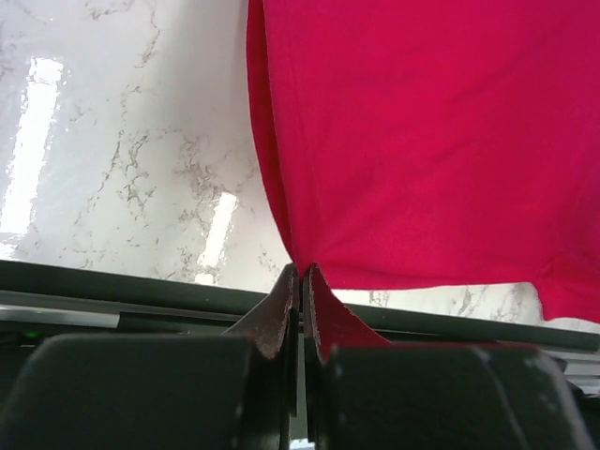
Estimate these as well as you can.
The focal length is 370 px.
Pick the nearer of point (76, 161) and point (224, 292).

Point (76, 161)

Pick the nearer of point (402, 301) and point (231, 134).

Point (231, 134)

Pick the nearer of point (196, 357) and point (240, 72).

Point (196, 357)

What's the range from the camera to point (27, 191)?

21cm

